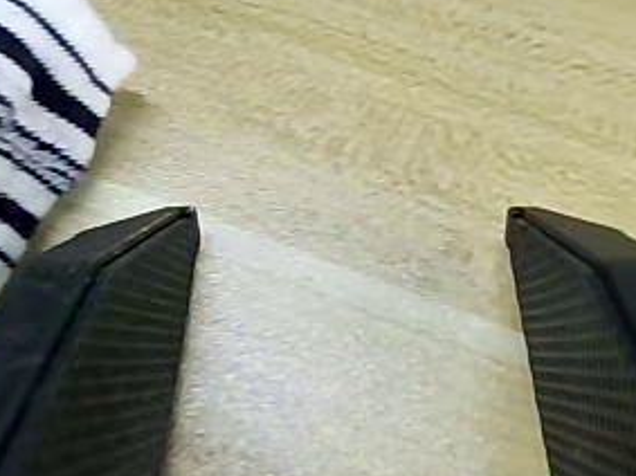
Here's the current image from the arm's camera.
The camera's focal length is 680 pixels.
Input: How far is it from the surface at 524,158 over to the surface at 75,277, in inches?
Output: Estimated: 3.0 in.
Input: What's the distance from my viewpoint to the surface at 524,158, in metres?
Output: I'd estimate 0.114 m.
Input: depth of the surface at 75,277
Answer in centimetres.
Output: Its depth is about 7.2 cm.
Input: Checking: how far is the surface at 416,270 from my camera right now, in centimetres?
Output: Estimated at 10.6 cm.
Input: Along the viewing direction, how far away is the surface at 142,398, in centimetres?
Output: Roughly 8.1 cm from the viewpoint.
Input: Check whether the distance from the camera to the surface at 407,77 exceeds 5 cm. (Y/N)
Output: Y.
